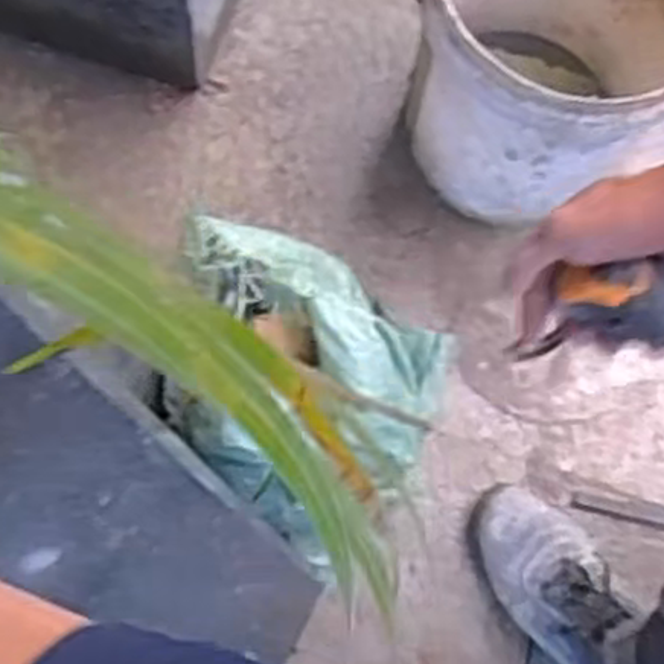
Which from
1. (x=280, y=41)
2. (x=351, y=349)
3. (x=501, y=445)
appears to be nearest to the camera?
(x=351, y=349)

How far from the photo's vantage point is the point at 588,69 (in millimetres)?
1494

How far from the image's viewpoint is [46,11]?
1.38 metres

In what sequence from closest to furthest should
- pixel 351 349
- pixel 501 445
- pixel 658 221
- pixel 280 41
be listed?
pixel 658 221
pixel 351 349
pixel 501 445
pixel 280 41

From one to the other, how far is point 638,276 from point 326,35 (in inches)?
38.75

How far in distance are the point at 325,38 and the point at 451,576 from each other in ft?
2.39

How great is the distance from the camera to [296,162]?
4.825 ft

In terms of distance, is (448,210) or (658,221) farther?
(448,210)

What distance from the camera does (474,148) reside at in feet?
4.17

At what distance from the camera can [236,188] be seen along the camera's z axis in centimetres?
145.1

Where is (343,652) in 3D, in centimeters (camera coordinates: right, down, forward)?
(1.3, 35.2, 125.5)

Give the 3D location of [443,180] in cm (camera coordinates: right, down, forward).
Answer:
(14.2, -19.2, 141.2)

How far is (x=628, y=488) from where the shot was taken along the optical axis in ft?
4.47

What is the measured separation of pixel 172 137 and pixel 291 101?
0.547ft

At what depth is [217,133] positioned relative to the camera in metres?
1.47

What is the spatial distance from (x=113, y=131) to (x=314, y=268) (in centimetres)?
41.4

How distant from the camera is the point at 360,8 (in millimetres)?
1540

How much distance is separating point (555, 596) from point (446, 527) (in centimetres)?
14.6

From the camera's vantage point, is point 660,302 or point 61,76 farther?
point 61,76

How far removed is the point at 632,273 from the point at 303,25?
39.23 inches

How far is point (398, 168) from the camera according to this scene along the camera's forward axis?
148.7 cm

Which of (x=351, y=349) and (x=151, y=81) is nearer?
(x=351, y=349)

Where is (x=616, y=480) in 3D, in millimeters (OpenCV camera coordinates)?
(343, 179, 1364)
